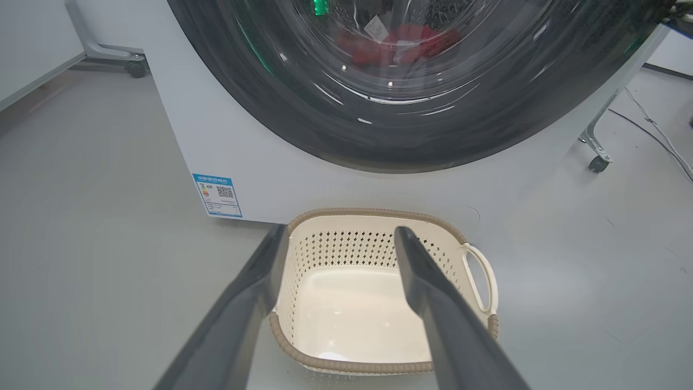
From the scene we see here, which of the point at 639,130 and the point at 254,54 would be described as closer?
the point at 254,54

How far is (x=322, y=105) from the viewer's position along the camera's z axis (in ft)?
1.041

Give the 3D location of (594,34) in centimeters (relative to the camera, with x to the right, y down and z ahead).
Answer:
(23.5, -14.8, 23.4)

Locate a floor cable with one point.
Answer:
(664, 136)

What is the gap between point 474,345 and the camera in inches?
2.27

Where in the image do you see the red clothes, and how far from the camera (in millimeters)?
[400, 44], 342 millimeters

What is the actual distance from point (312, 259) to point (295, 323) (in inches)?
3.88

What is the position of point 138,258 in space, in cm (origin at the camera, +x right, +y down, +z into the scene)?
(-34.9, 11.3, 44.1)

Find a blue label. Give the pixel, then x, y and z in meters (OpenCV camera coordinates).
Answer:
(218,195), at (-0.220, 0.008, 0.466)

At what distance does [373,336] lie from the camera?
407mm

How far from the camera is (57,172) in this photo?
1.761ft

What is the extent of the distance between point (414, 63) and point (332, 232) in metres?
0.269

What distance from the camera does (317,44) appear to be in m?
0.311

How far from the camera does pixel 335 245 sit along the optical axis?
1.466ft

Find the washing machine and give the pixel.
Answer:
[260,173]

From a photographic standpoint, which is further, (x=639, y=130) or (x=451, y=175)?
(x=639, y=130)

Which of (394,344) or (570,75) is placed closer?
(570,75)

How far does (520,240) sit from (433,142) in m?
0.432

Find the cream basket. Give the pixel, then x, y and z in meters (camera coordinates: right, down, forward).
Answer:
(373, 214), at (0.045, 0.037, 0.410)

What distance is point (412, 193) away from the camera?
17.18 inches

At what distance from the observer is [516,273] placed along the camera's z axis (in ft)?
1.733

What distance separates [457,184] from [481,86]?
162mm
